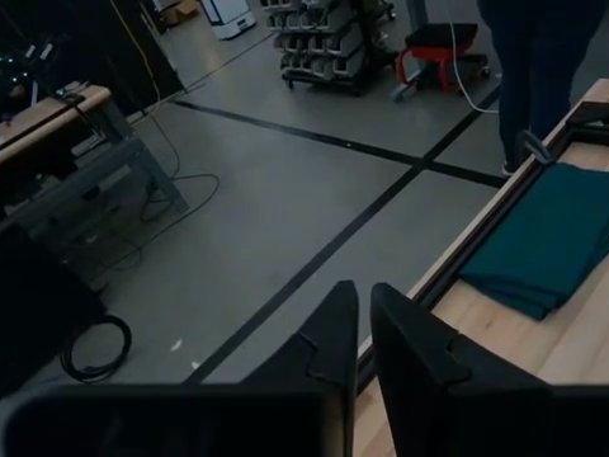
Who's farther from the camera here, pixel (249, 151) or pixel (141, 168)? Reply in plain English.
Looks like pixel (249, 151).
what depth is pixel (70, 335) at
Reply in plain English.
I'd estimate 7.2 feet.
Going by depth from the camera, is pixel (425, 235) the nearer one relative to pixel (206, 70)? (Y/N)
Y
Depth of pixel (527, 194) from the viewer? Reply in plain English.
I'd estimate 1.8 feet.
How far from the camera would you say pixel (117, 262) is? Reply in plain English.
Approximately 8.8 feet.
